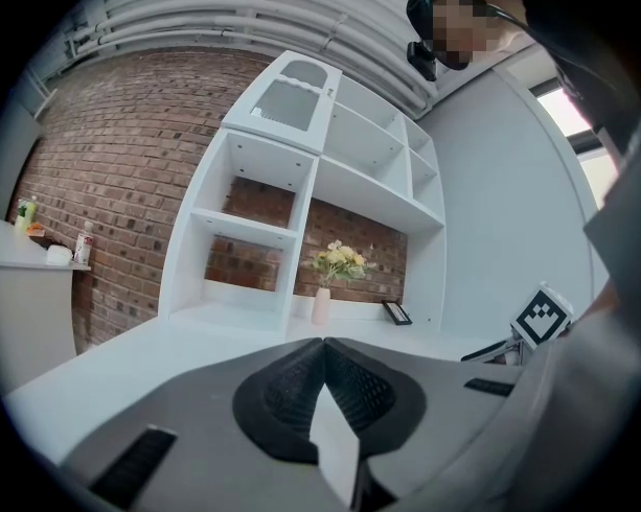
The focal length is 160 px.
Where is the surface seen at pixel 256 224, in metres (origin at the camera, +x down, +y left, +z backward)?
(-0.072, 0.144, -0.340)

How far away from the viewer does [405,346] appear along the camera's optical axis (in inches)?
14.66

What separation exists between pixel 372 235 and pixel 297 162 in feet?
1.945

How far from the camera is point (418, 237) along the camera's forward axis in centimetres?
79.5

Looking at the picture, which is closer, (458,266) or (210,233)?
(210,233)

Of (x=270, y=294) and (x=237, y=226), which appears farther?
(x=270, y=294)

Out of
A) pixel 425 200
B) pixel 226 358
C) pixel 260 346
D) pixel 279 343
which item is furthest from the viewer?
pixel 425 200

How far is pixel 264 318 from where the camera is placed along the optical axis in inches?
16.49

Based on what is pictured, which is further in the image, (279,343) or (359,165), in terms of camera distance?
(359,165)

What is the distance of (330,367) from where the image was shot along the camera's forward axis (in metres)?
0.095

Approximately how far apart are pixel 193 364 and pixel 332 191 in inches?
24.94

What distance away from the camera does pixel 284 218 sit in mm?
676

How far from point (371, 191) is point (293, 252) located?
383mm

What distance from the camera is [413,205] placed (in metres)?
0.566

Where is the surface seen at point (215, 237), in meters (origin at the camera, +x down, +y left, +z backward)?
(-0.073, 0.417, -0.563)

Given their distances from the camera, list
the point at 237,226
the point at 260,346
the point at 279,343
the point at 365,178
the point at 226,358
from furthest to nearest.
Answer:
the point at 365,178 → the point at 237,226 → the point at 279,343 → the point at 260,346 → the point at 226,358

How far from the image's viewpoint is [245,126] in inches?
12.89

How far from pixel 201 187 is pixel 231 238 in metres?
0.310

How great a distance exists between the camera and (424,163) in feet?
2.177

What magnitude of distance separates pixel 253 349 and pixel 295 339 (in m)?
0.114

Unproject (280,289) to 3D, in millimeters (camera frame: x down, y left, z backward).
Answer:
(96, 113, -435)

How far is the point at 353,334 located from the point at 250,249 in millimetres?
501

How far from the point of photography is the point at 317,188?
59.0cm
